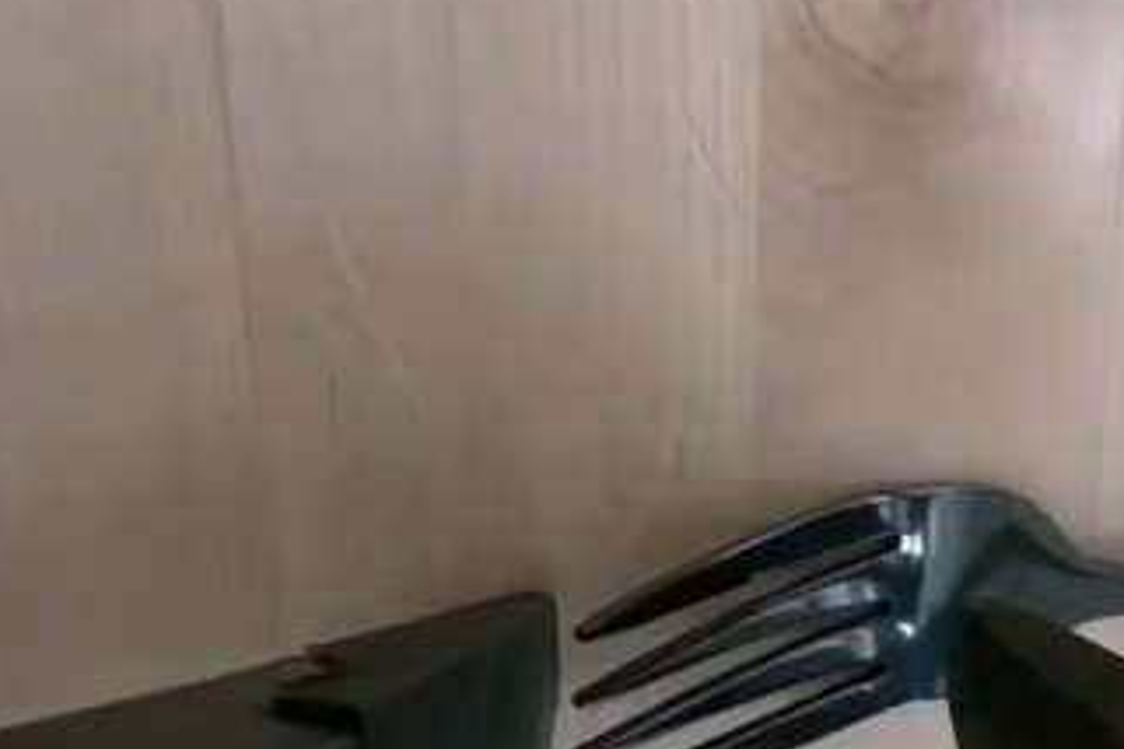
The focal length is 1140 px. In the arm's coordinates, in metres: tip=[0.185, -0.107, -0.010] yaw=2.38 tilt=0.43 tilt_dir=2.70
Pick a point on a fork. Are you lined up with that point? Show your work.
Fork: pixel (884, 614)
Where the gripper would land: (668, 613)
Gap right in the picture ≈ 0.027 m
Gap up in the picture ≈ -0.004 m
Picture right, in the arm's axes = (cos(yaw), sin(yaw)) = (cos(2.38), sin(2.38)) = (-0.724, 0.690)
Picture up, in the arm's axes = (-sin(yaw), cos(yaw)) = (-0.690, -0.724)
Move = gap right * picture right + gap up * picture up = 0.027 * (-0.724, 0.690) + (-0.004) * (-0.690, -0.724) = (-0.017, 0.022) m
Target = tip + move = (0.185, -0.107) + (-0.017, 0.022) = (0.168, -0.085) m
Distance to move = sqrt((-0.017)^2 + 0.022^2) = 0.028 m
Lined up (within 0.02 m)? 0.028 >= 0.02, so no
